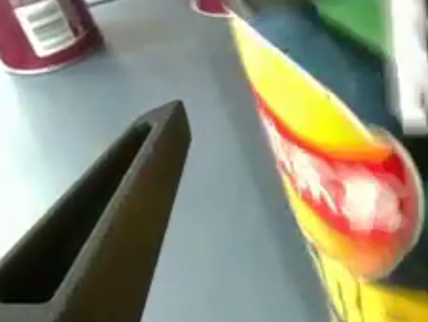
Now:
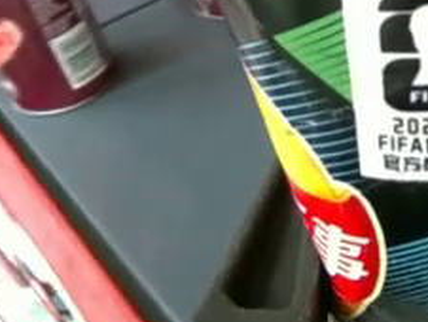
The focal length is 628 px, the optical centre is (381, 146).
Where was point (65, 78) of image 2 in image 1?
[31, 45]
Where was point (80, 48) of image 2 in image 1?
[48, 20]
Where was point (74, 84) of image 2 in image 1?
[40, 51]
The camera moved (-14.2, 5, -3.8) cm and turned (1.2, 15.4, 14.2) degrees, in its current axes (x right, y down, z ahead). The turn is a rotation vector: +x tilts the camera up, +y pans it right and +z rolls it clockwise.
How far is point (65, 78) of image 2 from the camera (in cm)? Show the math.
In image 1: (31, 45)
Lens distortion: small
Corrected for the turn = (31, 45) rotated by (-1.2, -15.4, -14.2) degrees = (-252, 170)
Disparity in x = -252 - 65 = -317 px
Pixels from centre = -252 - 381 = -633 px
Depth = (focal length * move right - pixels from centre * move ahead) / disparity = (628 * (-14.2) - (-633) * (-3.8)) / (-317) = (-8917.6 - 2405.4) / (-317) = -11323 / (-317) = 35.7 cm
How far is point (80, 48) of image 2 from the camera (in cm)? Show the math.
In image 1: (48, 20)
Lens distortion: small
Corrected for the turn = (48, 20) rotated by (-1.2, -15.4, -14.2) degrees = (-235, 135)
Disparity in x = -235 - 80 = -315 px
Pixels from centre = -235 - 381 = -616 px
Depth = (focal length * move right - pixels from centre * move ahead) / disparity = (628 * (-14.2) - (-616) * (-3.8)) / (-315) = (-8917.6 - 2340.8) / (-315) = -11258.4 / (-315) = 35.7 cm
